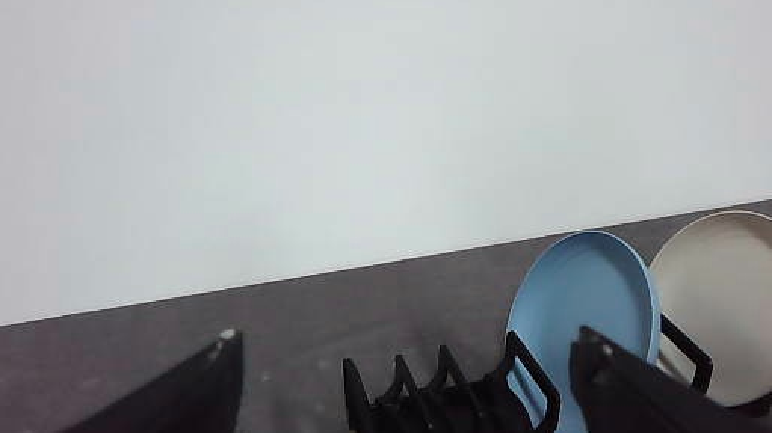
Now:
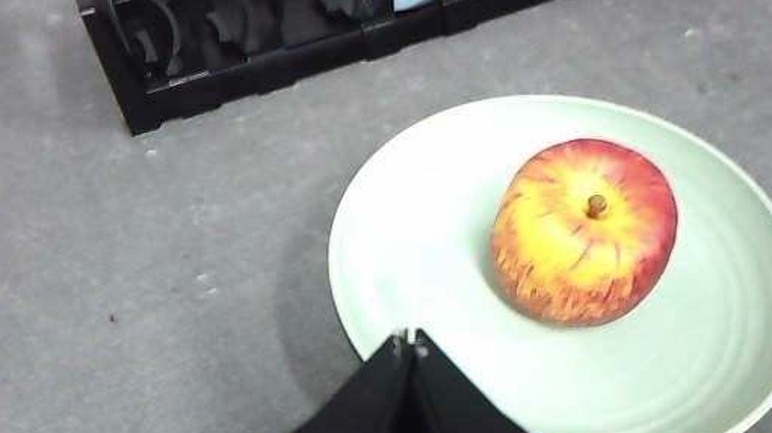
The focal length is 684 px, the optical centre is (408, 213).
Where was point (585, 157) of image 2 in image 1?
out of view
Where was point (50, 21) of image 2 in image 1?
[317, 411]
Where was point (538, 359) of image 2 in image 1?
out of view
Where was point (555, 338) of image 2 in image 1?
out of view
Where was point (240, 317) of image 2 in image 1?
out of view
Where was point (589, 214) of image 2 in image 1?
out of view
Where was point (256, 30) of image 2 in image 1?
out of view
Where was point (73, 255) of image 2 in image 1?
out of view
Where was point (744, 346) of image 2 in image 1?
out of view
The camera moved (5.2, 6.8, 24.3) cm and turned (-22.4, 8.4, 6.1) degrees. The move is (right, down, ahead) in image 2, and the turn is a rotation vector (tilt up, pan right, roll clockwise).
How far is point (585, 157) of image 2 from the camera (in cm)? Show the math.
Same point in image 1: out of view, so can't triangulate
Depth ≈ 26.8 cm
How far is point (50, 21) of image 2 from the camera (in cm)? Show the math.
Same point in image 1: (317, 411)
Lens distortion: small
Corrected for the turn = (317, 411) rotated by (22.4, -8.4, -6.1) degrees = (224, 154)
Parallax in x = 224 − 50 = 174 px
Pixels from centre = 224 − 408 = -184 px
Depth = (focal length × move right − pixels from centre × move ahead) / parallax = (684 × 5.2 − (-184) × 24.3) / 174 = (3556.8 − (-4471.2)) / 174 = 8028 / 174 = 46.1 cm
